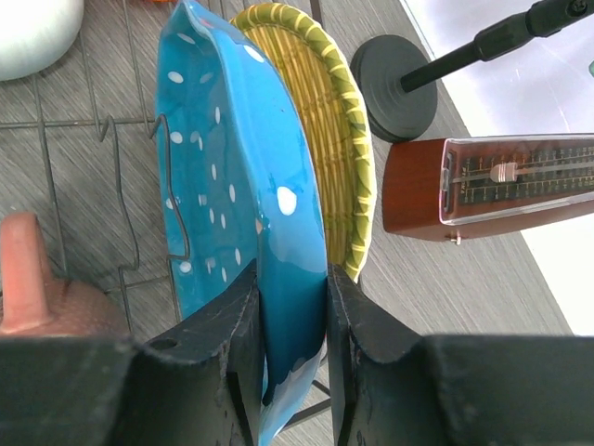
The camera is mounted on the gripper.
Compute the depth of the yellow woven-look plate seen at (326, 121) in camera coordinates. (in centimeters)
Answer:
18.5
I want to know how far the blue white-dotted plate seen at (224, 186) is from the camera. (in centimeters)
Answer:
21.4
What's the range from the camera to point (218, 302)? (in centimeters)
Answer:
10.1
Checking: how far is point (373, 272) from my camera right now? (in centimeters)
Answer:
39.4
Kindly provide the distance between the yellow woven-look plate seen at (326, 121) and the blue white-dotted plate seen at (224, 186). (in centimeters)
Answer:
6.5
